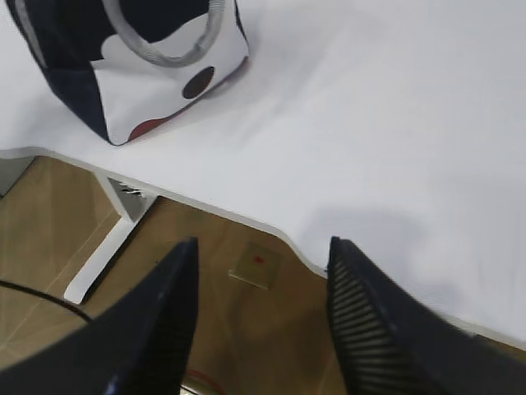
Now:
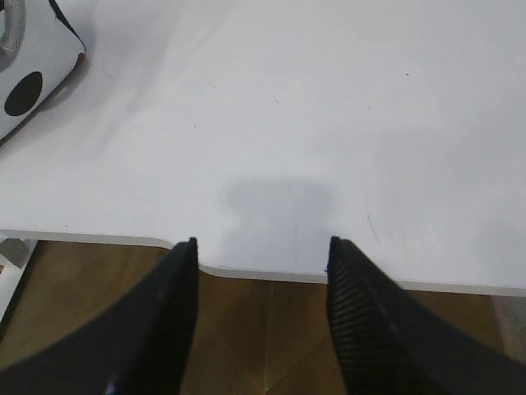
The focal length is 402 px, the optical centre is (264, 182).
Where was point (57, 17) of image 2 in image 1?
[236, 24]
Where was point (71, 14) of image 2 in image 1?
[245, 22]
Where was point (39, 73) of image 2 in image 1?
[213, 68]
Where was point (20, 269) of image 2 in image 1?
[133, 223]
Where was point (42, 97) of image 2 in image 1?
[208, 88]
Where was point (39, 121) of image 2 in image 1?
[201, 106]
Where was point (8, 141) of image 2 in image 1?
[175, 117]
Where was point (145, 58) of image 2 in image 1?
[296, 70]
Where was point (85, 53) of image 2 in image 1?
[249, 57]
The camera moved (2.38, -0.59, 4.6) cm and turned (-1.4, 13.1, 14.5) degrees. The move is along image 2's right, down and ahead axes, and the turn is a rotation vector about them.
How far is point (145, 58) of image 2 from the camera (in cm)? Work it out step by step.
In image 1: (296, 70)
Lens distortion: small
Without the rotation = (296, 70) rotated by (1.4, -13.1, -14.5) degrees = (173, 65)
Parallax in x = 173 - 145 = 28 px
Pixels from centre = 173 - 264 = -91 px
Depth = (focal length * move right - pixels from centre * move ahead) / parallax = (402 * 2.38 - (-91) * 4.6) / 28 = (956.76 - (-418.6)) / 28 = 1375.36 / 28 = 49.1 cm
